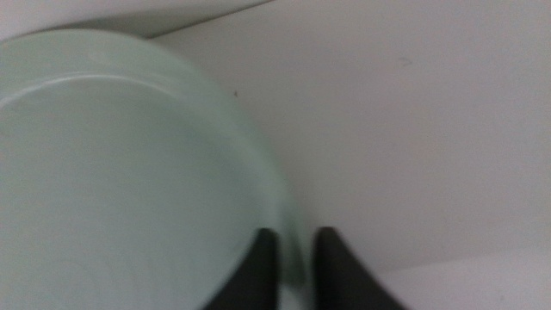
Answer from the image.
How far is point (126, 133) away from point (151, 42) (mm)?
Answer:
34 millimetres
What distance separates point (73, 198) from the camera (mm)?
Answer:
134 millimetres
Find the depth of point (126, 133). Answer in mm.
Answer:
132 millimetres
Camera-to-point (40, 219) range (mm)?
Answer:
137 millimetres
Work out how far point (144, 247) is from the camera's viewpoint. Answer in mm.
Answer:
128 millimetres
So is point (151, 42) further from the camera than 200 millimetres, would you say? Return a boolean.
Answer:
false
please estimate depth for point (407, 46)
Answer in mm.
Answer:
127 millimetres
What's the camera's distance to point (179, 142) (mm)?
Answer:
128 millimetres
